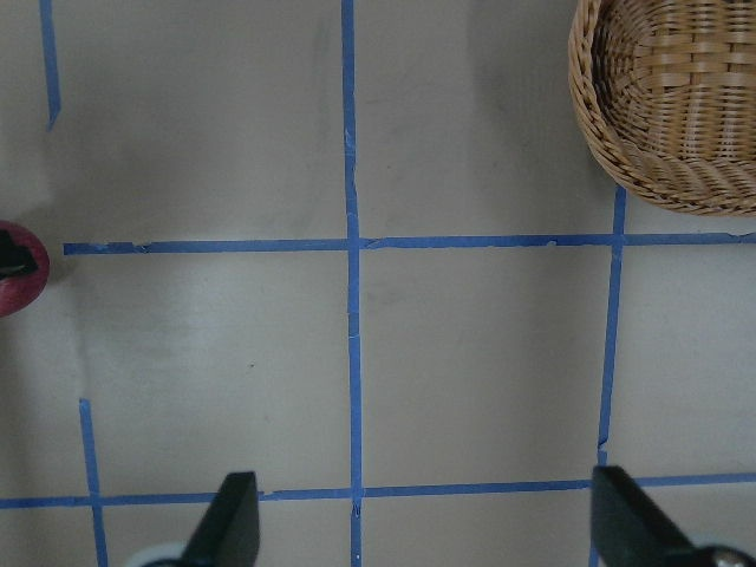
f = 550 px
The TCP reaches the basket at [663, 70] after a tool-frame translation of 0.220 m right, 0.200 m up and 0.316 m forward.
